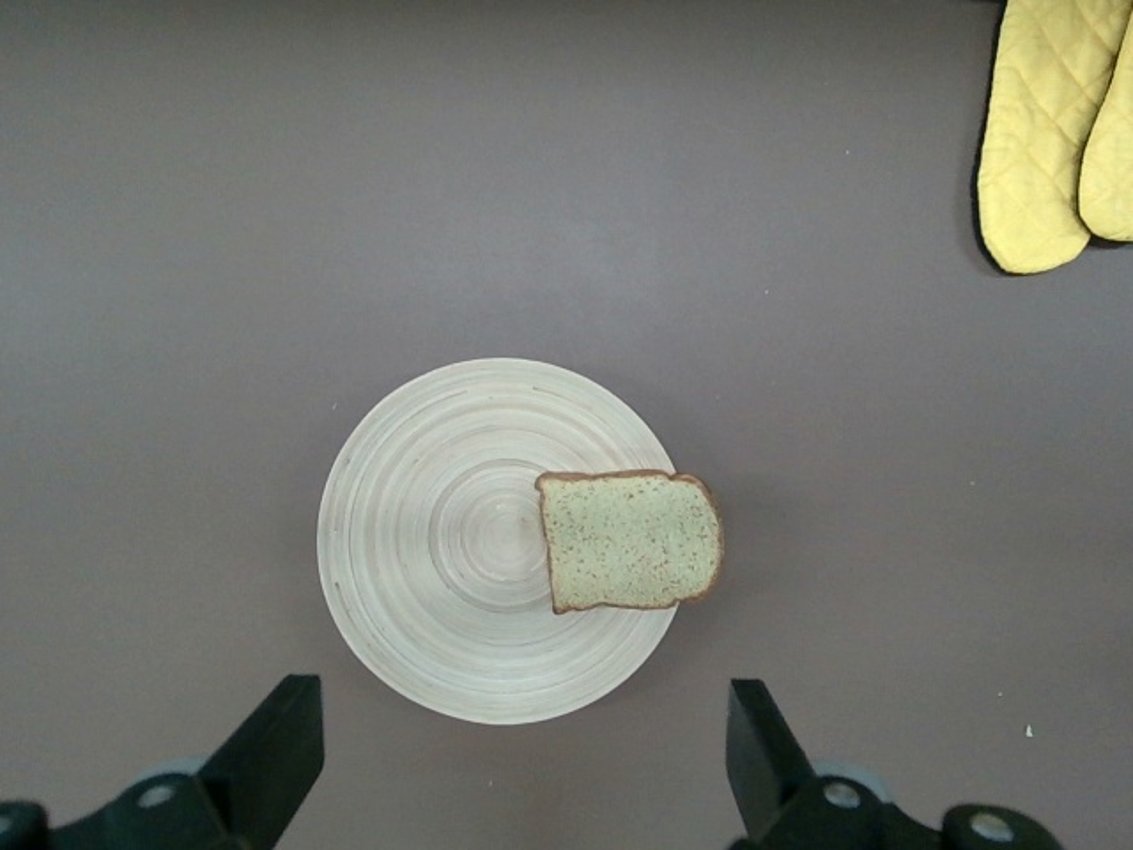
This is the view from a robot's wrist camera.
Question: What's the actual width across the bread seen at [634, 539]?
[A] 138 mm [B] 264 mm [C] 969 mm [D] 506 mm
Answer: A

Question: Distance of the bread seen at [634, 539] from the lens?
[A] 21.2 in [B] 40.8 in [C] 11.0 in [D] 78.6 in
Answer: A

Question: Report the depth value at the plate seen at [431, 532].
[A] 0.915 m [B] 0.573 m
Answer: B

